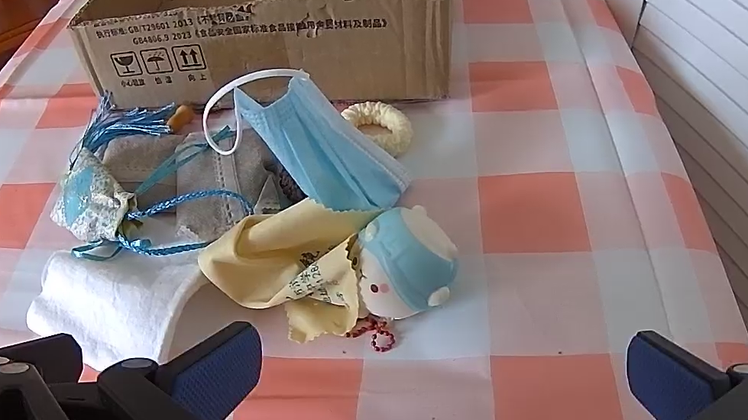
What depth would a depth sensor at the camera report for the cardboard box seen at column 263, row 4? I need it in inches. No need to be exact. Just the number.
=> 12
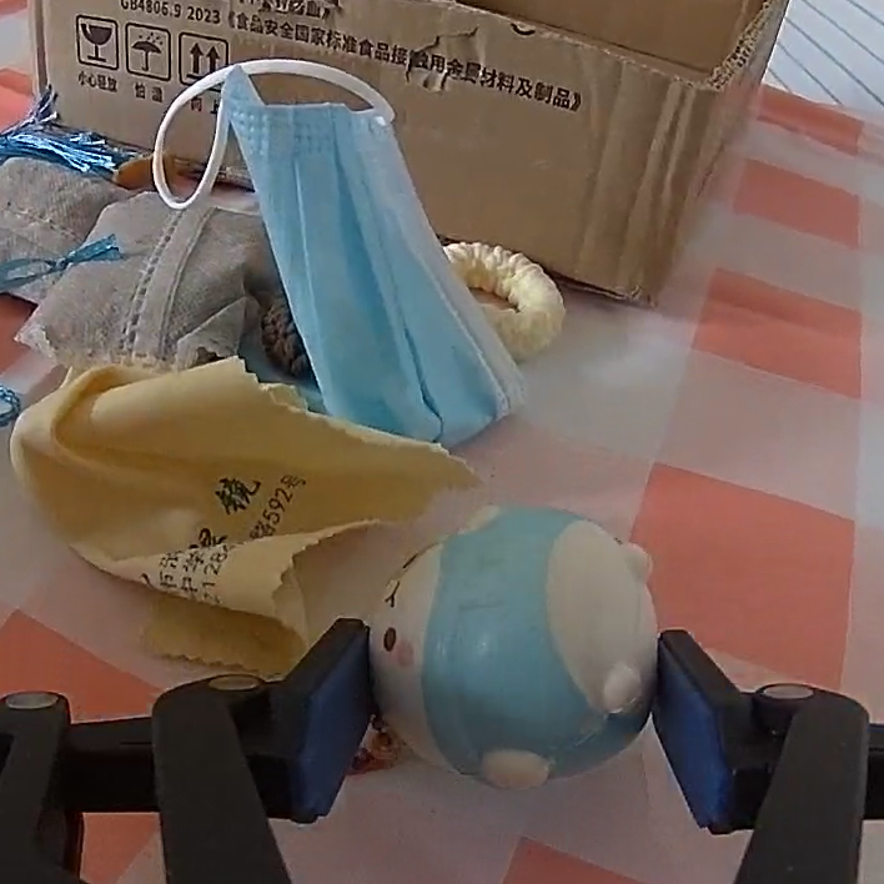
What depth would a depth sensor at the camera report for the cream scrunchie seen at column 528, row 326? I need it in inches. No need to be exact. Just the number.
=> 10
